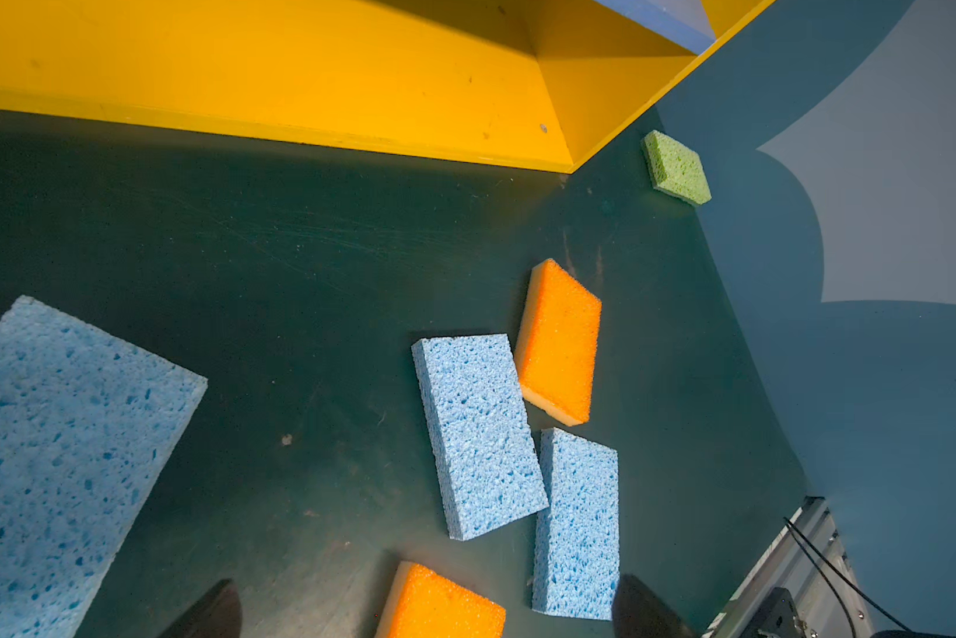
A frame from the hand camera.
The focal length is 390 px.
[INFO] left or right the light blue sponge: left
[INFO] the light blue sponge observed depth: 146mm
